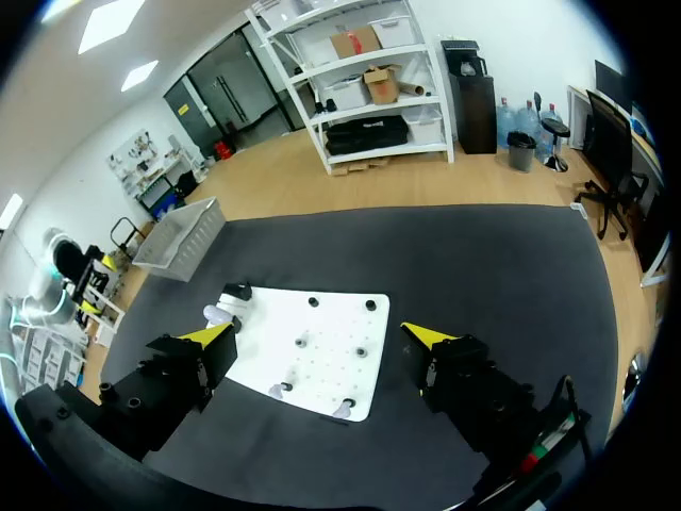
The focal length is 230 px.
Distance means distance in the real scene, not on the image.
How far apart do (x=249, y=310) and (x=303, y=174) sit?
2131mm

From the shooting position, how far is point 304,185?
2.10m

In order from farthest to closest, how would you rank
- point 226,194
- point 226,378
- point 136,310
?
point 226,194
point 136,310
point 226,378

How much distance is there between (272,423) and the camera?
213 mm

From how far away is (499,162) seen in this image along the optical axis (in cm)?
137.9

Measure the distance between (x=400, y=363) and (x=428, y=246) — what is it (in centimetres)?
17.1

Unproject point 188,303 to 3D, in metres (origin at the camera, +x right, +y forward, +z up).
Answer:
(-0.303, 0.422, -0.122)

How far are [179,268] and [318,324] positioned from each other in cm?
38.0

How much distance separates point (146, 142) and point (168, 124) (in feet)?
2.14

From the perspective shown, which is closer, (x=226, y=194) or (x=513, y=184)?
(x=513, y=184)

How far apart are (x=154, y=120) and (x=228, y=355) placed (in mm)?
4844

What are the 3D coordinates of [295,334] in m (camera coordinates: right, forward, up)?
(-0.041, 0.286, -0.116)

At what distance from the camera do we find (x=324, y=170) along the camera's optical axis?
216.3cm

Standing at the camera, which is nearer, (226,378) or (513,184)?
(226,378)

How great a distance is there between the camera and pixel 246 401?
24.2 centimetres

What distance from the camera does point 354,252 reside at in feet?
1.15

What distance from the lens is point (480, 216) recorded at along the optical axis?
0.979ft

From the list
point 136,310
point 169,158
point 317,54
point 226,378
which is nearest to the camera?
point 226,378

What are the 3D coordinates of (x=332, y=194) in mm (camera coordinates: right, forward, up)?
(54, 1844, 454)

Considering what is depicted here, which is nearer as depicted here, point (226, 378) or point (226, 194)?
point (226, 378)

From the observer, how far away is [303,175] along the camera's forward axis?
2252 mm

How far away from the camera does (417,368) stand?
8.2 centimetres

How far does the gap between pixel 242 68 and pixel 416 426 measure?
4306mm
